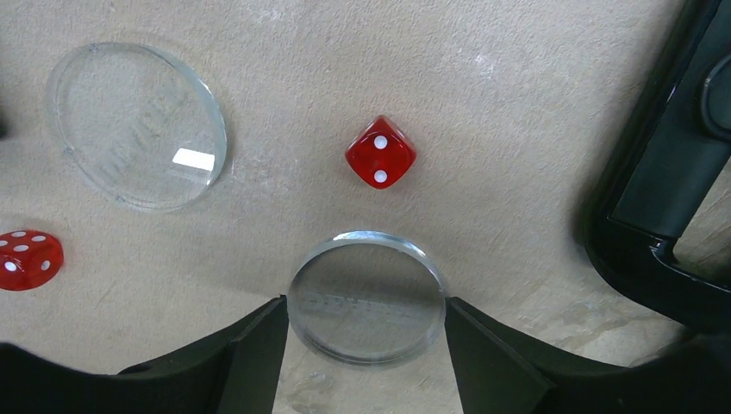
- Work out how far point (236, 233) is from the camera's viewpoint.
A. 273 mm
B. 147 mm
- B
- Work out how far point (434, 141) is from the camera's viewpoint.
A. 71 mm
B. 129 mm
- B
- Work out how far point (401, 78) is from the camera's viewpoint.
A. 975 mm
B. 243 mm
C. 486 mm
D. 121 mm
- D
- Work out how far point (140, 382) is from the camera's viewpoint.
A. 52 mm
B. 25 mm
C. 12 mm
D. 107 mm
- A
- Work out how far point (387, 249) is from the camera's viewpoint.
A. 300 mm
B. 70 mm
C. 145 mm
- C
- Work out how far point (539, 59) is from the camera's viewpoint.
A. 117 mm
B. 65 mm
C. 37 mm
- A
